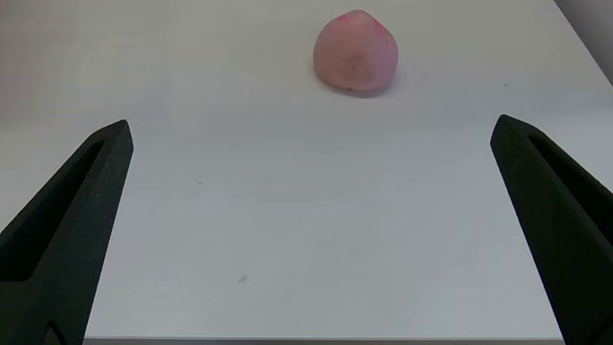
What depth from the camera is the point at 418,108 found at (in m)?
0.40

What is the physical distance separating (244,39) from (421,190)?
203 mm

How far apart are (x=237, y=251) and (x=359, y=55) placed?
18.6 cm

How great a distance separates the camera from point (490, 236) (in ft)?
1.07

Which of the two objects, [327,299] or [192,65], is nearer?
[327,299]

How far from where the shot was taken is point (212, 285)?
0.27m

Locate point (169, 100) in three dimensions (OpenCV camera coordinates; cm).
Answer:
(-10.5, -5.5, 35.3)

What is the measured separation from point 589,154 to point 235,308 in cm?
30.6

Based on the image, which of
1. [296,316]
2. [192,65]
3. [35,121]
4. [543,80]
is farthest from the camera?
[543,80]

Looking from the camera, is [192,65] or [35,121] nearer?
[35,121]

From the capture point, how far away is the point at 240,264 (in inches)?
10.94

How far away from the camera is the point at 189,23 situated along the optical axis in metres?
0.42

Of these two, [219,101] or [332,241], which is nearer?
[332,241]

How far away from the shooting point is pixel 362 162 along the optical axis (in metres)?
0.35

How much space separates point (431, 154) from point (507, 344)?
14.0 cm

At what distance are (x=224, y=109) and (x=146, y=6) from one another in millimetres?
160

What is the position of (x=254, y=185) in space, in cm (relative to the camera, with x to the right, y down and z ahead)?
(-3.6, 0.9, 31.7)

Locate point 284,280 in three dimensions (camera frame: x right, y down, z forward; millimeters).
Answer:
(-13, 63, 277)

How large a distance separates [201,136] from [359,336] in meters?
0.17

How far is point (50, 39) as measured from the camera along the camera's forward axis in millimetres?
378

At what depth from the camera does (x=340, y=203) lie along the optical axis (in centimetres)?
32.0

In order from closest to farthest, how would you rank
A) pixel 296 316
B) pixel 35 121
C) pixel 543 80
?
pixel 296 316 → pixel 35 121 → pixel 543 80

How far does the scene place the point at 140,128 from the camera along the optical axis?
331 millimetres
